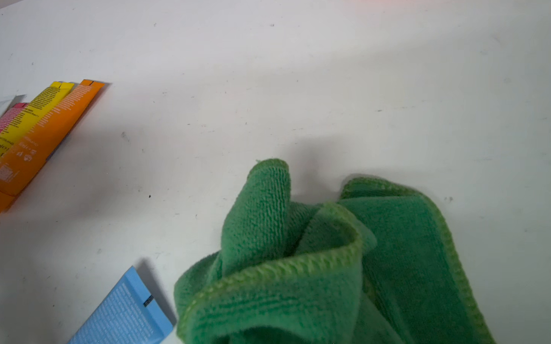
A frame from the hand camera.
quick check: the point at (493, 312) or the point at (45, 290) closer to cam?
the point at (493, 312)

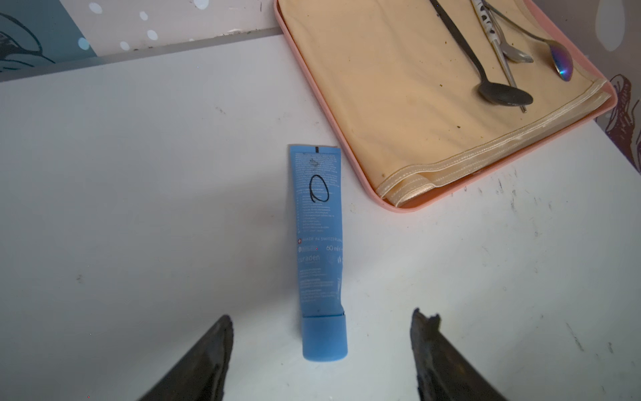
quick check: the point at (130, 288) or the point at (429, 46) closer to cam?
the point at (130, 288)

